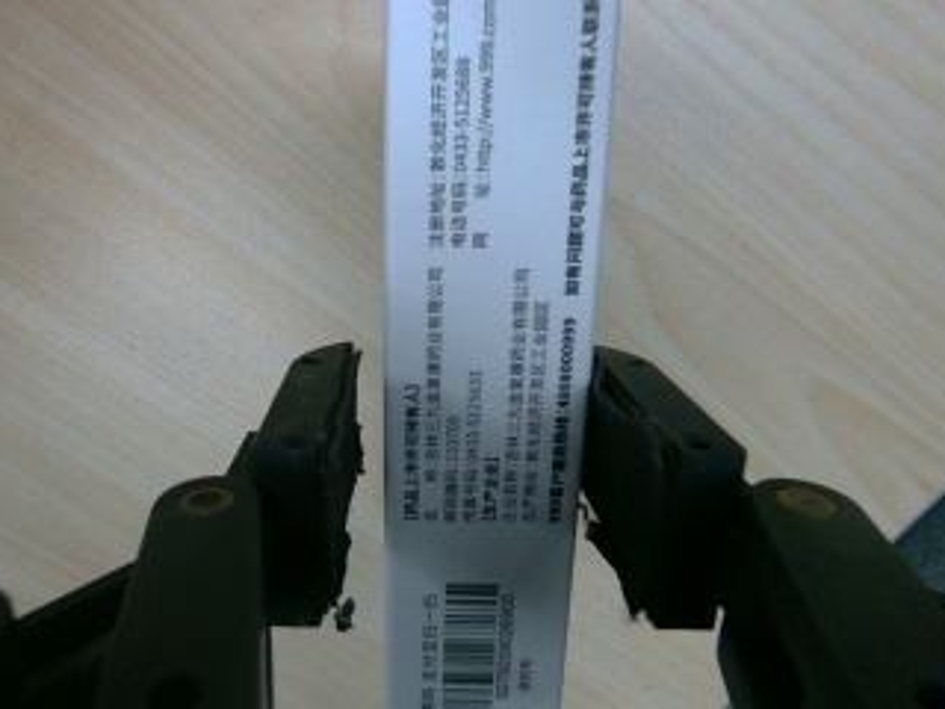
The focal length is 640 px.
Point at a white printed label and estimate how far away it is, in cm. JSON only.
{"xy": [500, 66], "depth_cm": 6.5}
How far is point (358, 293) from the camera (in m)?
0.178
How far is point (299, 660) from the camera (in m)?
0.208
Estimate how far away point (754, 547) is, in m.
0.065
